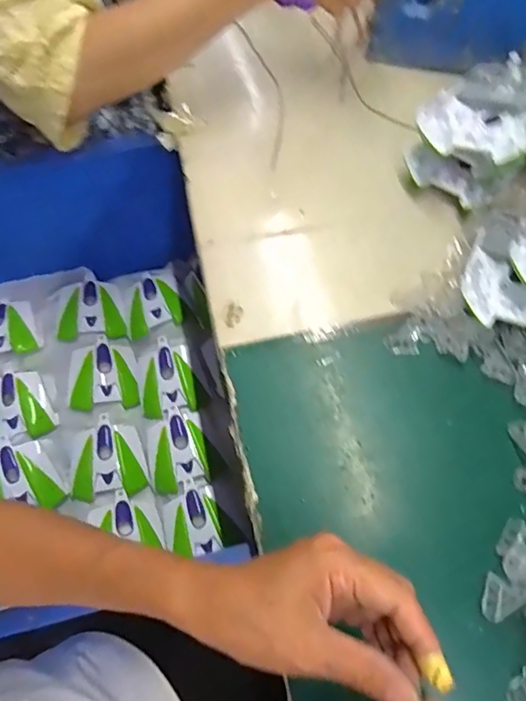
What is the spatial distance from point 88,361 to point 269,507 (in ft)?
1.36

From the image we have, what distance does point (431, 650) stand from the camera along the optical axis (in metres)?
0.24

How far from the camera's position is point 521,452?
373mm

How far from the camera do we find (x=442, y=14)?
50.7cm

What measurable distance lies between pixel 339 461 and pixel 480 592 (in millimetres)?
130

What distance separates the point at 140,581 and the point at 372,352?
0.25 metres

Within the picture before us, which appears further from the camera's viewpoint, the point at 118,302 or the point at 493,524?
the point at 118,302

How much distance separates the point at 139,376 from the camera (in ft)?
2.35

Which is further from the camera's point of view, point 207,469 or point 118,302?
point 118,302

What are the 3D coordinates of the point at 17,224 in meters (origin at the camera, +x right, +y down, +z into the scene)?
(-0.311, -0.158, 0.677)

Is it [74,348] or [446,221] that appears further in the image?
[74,348]

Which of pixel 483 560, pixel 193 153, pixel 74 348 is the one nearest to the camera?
pixel 483 560

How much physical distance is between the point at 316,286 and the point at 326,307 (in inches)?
0.92

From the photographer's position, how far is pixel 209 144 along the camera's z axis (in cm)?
53.7

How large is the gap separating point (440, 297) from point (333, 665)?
0.29m

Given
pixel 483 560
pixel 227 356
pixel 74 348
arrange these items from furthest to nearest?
1. pixel 74 348
2. pixel 227 356
3. pixel 483 560

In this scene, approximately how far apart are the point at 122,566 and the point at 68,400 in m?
0.43

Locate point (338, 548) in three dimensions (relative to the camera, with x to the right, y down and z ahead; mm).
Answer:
(39, 103, 260)

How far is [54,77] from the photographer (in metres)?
0.46

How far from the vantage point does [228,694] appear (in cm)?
51.3

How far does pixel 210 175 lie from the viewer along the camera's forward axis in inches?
20.38

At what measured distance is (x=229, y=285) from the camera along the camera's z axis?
0.46m

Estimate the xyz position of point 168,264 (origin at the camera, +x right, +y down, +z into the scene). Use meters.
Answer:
(-0.140, -0.128, 0.781)
